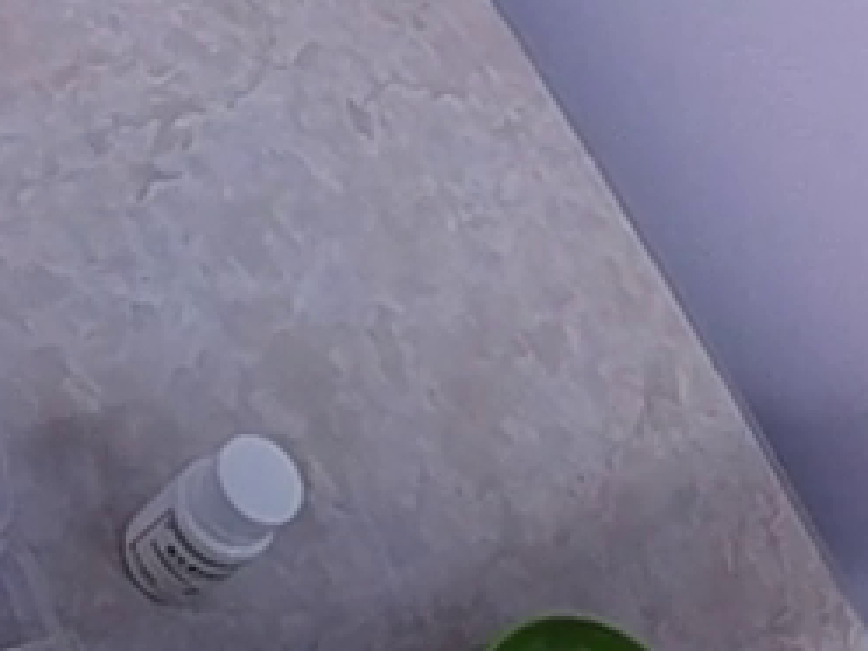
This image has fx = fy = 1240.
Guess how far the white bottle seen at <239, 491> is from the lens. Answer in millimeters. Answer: 347
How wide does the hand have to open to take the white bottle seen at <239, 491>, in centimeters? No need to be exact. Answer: 3
